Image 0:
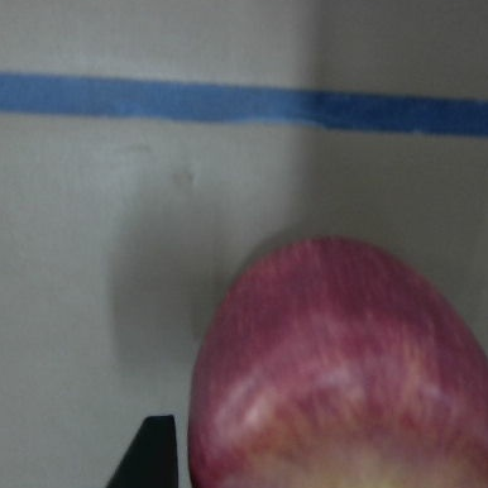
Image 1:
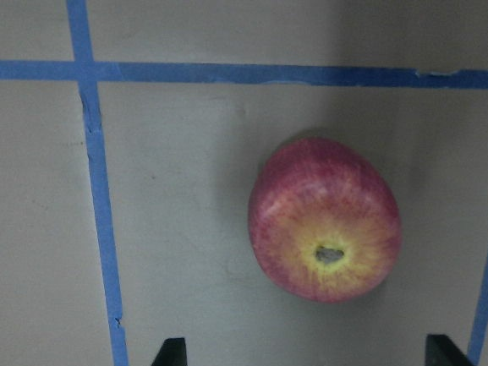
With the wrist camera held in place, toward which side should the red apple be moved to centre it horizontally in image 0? left
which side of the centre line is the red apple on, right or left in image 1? right
